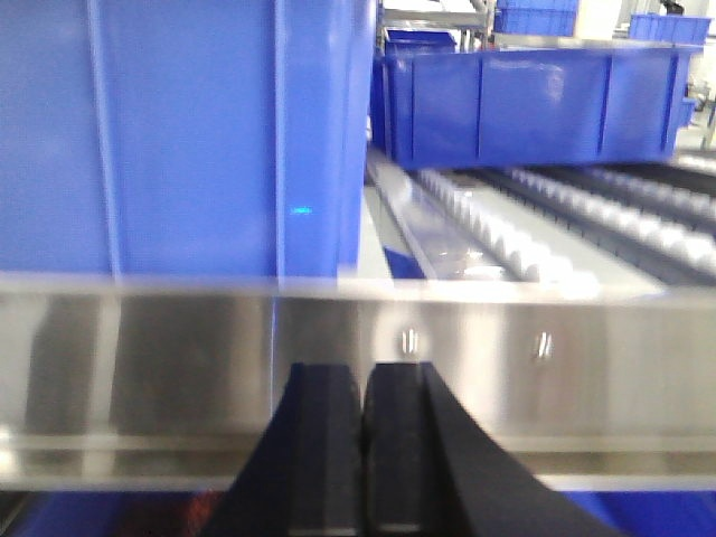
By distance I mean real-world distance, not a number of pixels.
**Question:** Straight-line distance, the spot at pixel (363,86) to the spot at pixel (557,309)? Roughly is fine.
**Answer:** about 5 in

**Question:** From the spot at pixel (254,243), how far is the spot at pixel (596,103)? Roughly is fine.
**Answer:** about 29 in

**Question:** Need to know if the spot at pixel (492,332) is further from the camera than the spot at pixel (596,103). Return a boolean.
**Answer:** false

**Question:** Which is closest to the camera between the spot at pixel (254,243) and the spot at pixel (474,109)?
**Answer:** the spot at pixel (254,243)

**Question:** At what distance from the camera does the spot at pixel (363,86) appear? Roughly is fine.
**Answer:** about 11 in

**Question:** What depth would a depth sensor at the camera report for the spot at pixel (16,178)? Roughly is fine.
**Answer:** about 9 in

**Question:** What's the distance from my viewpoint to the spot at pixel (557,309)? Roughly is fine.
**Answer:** about 10 in

